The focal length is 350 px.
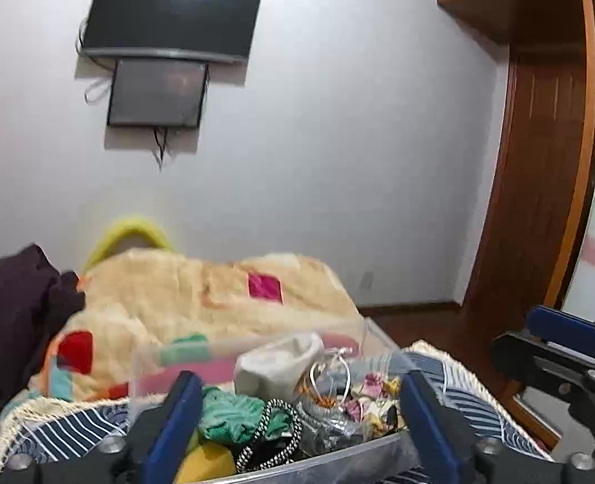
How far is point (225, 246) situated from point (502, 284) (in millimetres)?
1780

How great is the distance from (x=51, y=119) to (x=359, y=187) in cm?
155.3

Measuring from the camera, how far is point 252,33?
1321 mm

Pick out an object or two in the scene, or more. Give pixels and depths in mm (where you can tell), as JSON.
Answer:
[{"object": "white cloth", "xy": [280, 366], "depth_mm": 290}, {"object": "cream blanket", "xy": [201, 296], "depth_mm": 736}, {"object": "yellow ball", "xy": [204, 467], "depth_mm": 211}, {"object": "wooden door", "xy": [543, 178], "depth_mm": 1740}, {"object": "dark purple garment", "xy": [5, 301], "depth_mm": 482}, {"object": "black-and-white braided cord", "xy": [271, 439]}]

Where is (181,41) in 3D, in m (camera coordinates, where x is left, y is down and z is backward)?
(0.474, -0.853, -1.211)

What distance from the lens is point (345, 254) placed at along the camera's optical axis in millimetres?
1912

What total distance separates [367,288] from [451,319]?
0.762 metres

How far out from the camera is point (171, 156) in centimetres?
141.1

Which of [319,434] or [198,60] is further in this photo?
[198,60]

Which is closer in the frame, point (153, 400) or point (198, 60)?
point (153, 400)

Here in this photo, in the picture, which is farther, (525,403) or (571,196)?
(571,196)

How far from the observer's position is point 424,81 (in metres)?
1.795

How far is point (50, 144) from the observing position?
3.812ft

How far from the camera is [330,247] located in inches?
73.22

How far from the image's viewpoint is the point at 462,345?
76.67 inches

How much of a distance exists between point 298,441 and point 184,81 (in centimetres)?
139.9

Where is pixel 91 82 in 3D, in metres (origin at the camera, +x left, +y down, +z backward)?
(0.863, -0.709, -1.168)

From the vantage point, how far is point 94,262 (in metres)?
1.361
